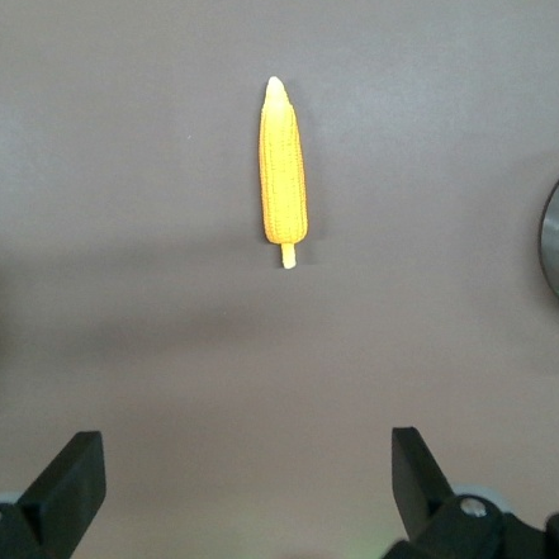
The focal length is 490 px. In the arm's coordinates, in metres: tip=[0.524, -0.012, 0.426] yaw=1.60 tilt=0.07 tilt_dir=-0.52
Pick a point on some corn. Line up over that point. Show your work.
Corn: at (283, 192)
Spot straight below the gripper: (282, 246)
Error right in the image ≈ 0.003 m
Error up in the image ≈ 0.063 m
Image right, in the arm's axes = (cos(yaw), sin(yaw)) = (cos(1.60), sin(1.60)) = (-0.029, 1.000)
Image up, in the arm's axes = (-sin(yaw), cos(yaw)) = (-1.000, -0.029)
Move = error right * image right + error up * image up = 0.003 * (-0.029, 1.000) + 0.063 * (-1.000, -0.029) = (-0.063, 0.001) m
Target = tip + move = (0.524, -0.012) + (-0.063, 0.001) = (0.461, -0.011) m
Distance to move = sqrt((-0.063)^2 + 0.001^2) = 0.063 m
Lined up already (within 0.02 m)? 0.063 >= 0.02, so no
